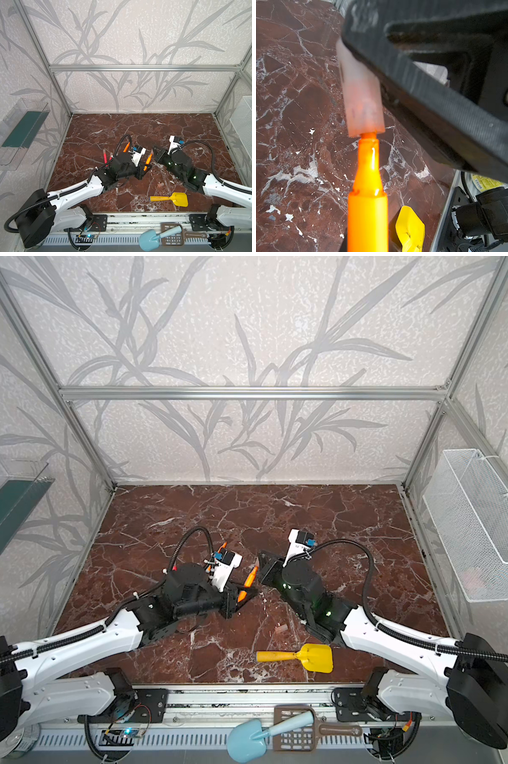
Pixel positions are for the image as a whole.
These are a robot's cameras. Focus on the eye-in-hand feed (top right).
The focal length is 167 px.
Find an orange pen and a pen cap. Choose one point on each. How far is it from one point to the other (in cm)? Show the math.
Orange pen: pixel (367, 232), depth ≈ 5.8 cm
Pen cap: pixel (362, 103), depth ≈ 6.4 cm
Gap across the image ≈ 4.3 cm
Depth gap = 6.4 − 5.8 = 0.6 cm
Distance = √(gap across the image² + depth gap²) = √(4.3² + 0.6²) = 4.3 cm
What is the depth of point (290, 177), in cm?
25.0
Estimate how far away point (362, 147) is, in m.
0.063
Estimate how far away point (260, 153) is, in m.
0.243
